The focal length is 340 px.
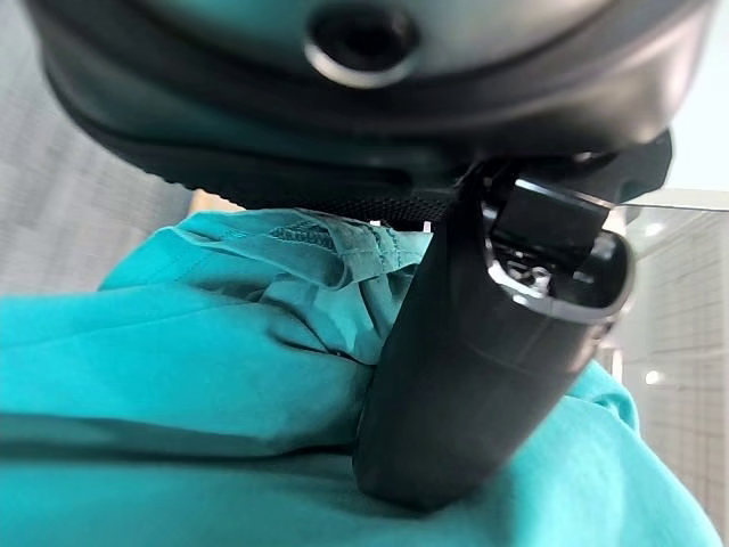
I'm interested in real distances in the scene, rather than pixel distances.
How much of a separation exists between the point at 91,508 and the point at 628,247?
12.9cm

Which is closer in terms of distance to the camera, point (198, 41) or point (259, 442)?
point (198, 41)

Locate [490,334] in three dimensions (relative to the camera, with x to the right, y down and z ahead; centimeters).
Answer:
(1.9, 0.8, 6.0)

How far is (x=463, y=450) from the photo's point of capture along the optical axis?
0.071 metres

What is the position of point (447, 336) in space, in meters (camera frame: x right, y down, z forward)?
(0.013, 0.009, 0.066)

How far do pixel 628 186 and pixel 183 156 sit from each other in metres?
0.079

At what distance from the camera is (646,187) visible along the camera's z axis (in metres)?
0.063

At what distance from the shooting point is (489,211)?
0.207ft

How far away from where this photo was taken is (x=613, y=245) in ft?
0.204

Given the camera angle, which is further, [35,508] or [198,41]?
[35,508]

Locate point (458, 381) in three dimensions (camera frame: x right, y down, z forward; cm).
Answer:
(1.5, 1.8, 6.7)

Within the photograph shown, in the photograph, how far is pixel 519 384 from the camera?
0.064 meters

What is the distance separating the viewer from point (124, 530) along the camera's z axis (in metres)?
0.077

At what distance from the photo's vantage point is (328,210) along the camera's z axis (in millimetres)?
77

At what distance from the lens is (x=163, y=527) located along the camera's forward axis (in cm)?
7.6

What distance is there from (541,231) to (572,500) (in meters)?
0.059

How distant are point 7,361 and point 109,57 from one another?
92 mm

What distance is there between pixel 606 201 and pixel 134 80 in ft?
0.249

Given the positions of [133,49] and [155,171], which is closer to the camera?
[133,49]

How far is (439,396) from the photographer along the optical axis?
0.228 feet

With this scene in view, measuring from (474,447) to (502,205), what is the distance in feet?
0.159
